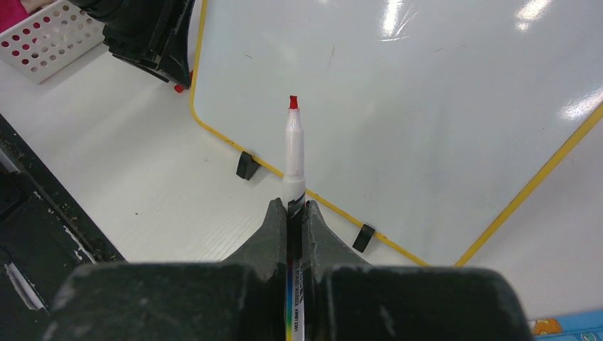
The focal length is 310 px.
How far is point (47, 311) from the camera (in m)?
0.320
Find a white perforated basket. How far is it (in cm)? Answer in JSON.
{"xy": [53, 37], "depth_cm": 43.7}
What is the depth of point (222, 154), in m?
0.396
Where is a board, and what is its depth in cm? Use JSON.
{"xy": [446, 88], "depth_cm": 23.7}
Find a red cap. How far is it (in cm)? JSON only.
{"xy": [291, 106], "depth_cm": 13.1}
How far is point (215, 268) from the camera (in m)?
0.034
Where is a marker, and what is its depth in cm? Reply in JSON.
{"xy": [294, 179], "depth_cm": 12.8}
